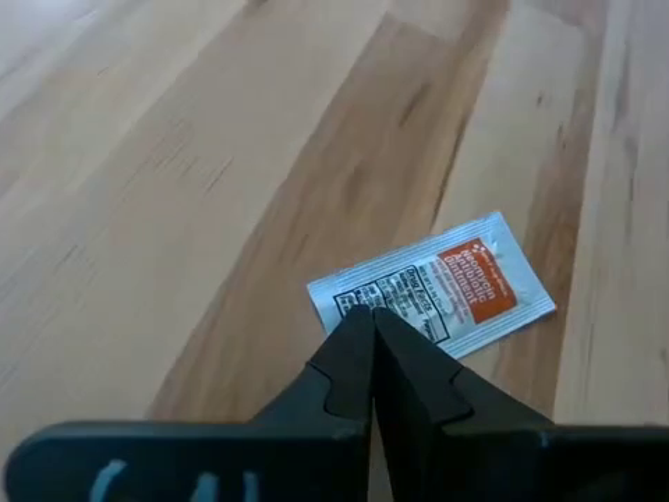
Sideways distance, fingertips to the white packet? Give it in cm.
Right: 2.1 centimetres.
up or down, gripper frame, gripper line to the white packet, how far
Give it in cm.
Up: 0.9 centimetres.
